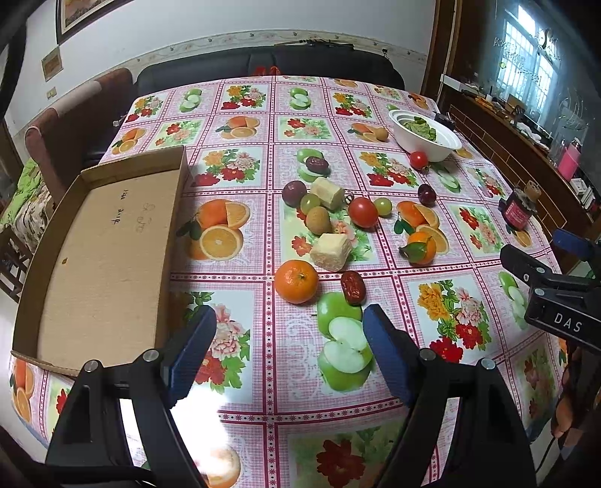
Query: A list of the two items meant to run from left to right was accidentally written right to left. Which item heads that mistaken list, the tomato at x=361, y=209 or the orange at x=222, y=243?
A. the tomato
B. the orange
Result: A
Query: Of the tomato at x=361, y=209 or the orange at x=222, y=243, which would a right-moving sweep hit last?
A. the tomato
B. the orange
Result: A
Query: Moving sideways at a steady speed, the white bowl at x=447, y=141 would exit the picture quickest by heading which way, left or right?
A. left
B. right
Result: B
